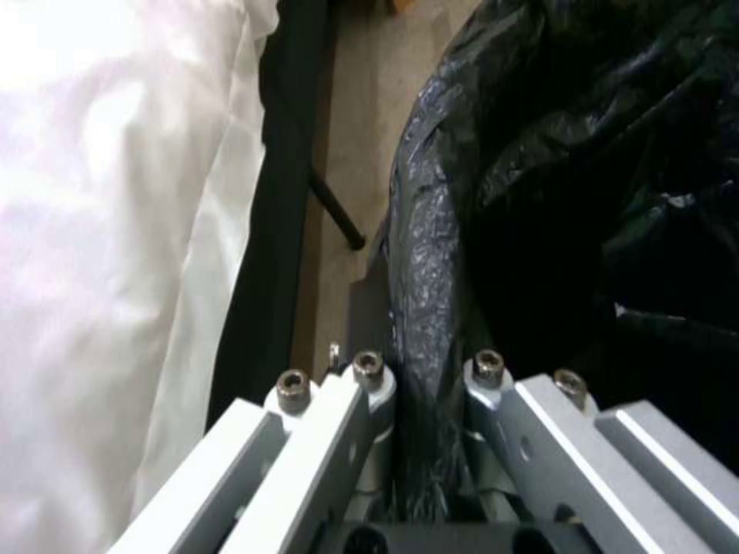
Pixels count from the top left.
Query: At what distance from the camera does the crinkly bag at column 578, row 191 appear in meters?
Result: 0.172 m
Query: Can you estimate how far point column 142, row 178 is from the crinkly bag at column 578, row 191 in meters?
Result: 0.246 m
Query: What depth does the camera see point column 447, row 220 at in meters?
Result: 0.106 m
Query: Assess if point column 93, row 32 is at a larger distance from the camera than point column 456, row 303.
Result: Yep
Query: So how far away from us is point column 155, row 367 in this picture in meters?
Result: 0.224 m
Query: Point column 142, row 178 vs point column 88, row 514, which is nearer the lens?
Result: Point column 88, row 514
